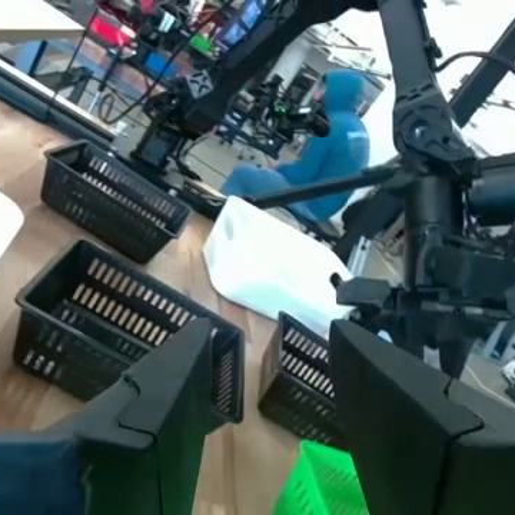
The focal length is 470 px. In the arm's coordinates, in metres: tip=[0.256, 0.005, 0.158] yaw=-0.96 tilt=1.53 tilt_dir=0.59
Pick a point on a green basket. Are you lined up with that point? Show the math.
Green basket: at (334, 492)
Spot straight below the gripper: below the picture
Error right in the picture ≈ 0.166 m
Error up in the picture ≈ 0.145 m
Picture right, in the arm's axes = (cos(yaw), sin(yaw)) = (cos(-0.96), sin(-0.96)) = (0.574, -0.819)
Picture up, in the arm's axes = (-sin(yaw), cos(yaw)) = (0.819, 0.574)
Move = error right * picture right + error up * picture up = 0.166 * (0.574, -0.819) + 0.145 * (0.819, 0.574) = (0.214, -0.053) m
Goal = tip + move = (0.256, 0.005) + (0.214, -0.053) = (0.470, -0.048) m
Distance to move = sqrt(0.214^2 + (-0.053)^2) = 0.220 m
Lined up (within 0.02 m)? 0.220 >= 0.02, so no
